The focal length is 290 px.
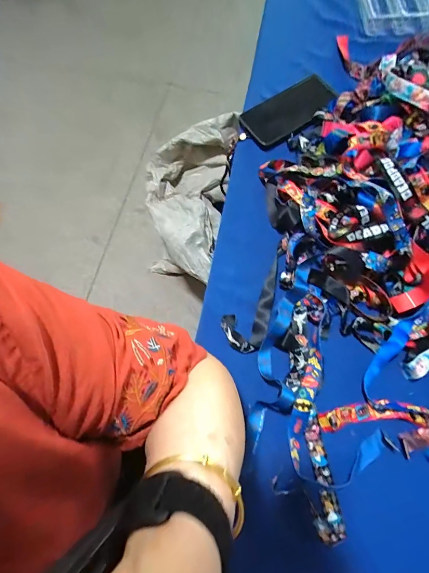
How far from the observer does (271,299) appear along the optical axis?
38.7cm

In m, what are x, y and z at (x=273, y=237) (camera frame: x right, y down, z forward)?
(0.083, -0.068, 0.406)

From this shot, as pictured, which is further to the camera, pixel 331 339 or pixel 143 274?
pixel 143 274

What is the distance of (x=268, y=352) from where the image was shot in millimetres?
364

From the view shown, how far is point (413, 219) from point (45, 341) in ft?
1.311

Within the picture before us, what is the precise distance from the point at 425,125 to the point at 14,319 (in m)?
0.545

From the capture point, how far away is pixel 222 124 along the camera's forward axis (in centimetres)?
87.9

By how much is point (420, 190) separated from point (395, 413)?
0.274 metres

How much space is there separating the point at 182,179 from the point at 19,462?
995mm

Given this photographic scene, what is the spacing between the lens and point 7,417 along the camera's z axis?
0.514 feet

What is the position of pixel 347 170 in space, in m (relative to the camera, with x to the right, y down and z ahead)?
(0.181, -0.158, 0.396)

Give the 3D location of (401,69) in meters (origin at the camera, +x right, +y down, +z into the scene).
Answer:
(0.304, -0.351, 0.470)

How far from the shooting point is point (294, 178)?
0.415 meters

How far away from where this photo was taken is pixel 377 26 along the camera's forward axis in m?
0.530

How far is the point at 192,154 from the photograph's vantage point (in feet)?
3.263

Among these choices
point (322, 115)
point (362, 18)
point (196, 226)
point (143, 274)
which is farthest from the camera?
point (143, 274)

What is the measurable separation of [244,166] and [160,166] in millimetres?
622

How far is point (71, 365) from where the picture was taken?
18.3 centimetres

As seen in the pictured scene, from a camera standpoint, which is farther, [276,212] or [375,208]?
[276,212]

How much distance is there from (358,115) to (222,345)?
16.57 inches

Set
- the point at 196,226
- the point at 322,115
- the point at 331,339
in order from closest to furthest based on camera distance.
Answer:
the point at 331,339
the point at 322,115
the point at 196,226

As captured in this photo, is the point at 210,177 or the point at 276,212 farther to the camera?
the point at 210,177

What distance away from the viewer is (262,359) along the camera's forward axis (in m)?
0.359
